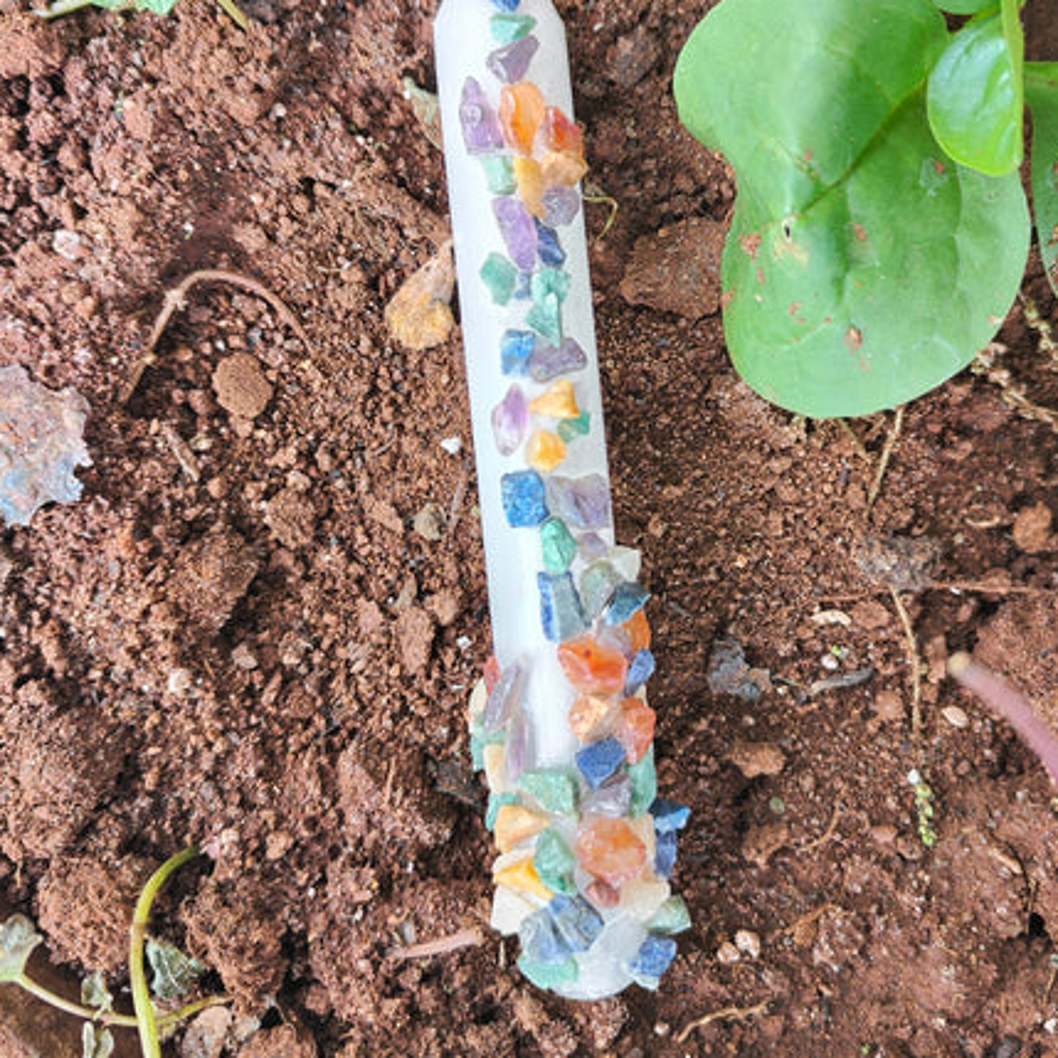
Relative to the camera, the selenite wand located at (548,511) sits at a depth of eight inches.
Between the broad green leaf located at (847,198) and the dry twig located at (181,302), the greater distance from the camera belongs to the dry twig.
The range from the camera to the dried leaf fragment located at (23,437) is nine inches.
